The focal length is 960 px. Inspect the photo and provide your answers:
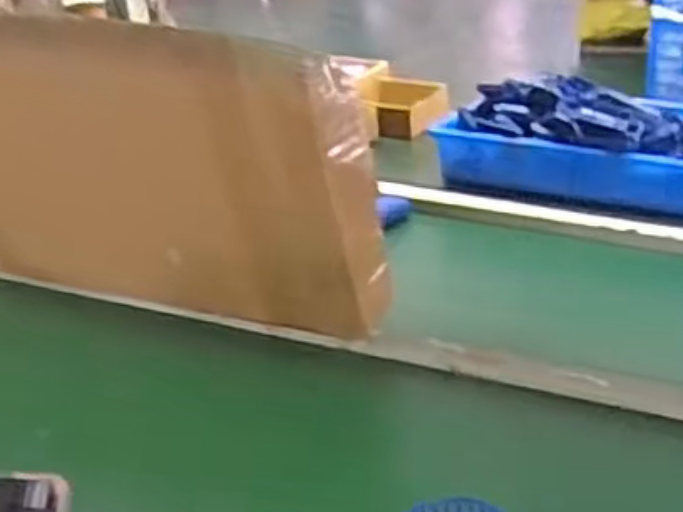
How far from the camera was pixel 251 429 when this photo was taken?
3.026 feet

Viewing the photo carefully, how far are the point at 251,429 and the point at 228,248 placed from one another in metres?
0.18

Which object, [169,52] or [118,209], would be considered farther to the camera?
[118,209]

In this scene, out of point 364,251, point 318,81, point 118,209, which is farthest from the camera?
point 118,209

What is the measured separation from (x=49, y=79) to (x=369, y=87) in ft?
2.52

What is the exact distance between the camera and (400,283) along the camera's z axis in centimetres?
160.6

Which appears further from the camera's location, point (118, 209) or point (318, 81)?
point (118, 209)

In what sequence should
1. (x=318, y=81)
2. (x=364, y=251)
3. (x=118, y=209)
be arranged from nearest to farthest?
(x=318, y=81)
(x=364, y=251)
(x=118, y=209)

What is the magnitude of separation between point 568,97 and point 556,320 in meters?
0.39

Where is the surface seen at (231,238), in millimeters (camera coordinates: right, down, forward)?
(-96, -14, 971)

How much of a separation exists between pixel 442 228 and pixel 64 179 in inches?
26.71

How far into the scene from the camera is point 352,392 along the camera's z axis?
937mm

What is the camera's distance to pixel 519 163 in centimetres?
128.3

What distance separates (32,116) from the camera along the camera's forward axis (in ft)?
3.27

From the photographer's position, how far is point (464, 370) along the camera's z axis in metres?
0.92

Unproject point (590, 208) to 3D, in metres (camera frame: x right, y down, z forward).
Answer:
(0.336, -0.068, 1.278)

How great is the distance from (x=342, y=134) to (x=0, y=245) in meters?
0.48

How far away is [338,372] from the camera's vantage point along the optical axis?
3.160 ft

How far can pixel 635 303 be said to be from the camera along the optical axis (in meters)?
1.37

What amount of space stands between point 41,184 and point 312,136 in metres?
0.34

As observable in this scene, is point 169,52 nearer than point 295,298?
Yes

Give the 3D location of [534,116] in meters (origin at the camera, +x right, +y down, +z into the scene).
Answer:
(0.259, -0.188, 1.282)

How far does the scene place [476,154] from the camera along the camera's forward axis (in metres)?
1.32
